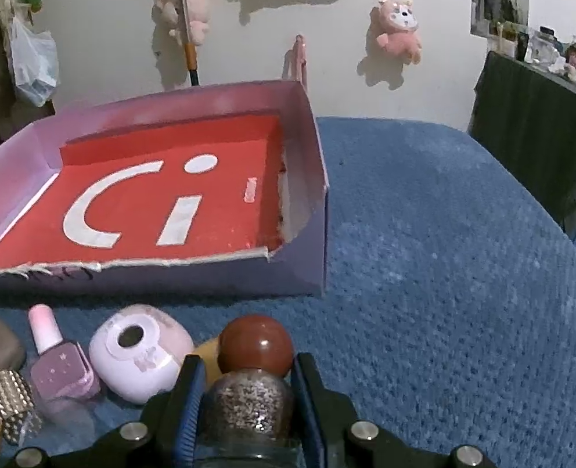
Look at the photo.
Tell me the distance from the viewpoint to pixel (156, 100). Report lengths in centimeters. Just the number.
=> 33.3
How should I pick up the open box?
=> Grip one of its side walls gently and lift slowly, keeping it level so it doesn't tip or bend.
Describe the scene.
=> A large box with a red inside and white markings sits on a blue textured surface, with several small rounded items in front of it. Dark gripper parts are at the bottom edge. Behind, pink plush toys hang against a pale wall, and a plastic bag is at the upper left.
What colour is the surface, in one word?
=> Blue
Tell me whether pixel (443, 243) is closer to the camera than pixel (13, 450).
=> no
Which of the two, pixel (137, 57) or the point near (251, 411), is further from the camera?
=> pixel (137, 57)
